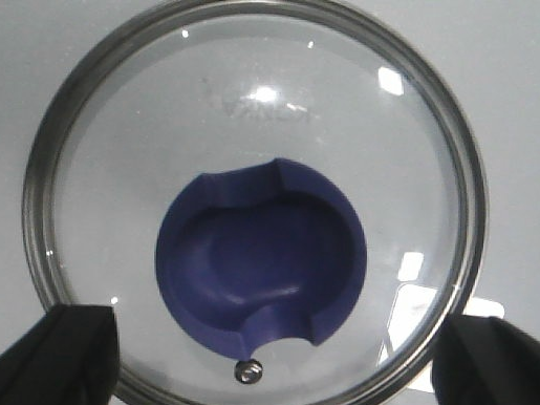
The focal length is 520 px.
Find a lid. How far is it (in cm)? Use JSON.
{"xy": [251, 168], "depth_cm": 14.9}
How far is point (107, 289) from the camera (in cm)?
20.3
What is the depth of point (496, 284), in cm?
20.8
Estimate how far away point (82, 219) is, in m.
0.198
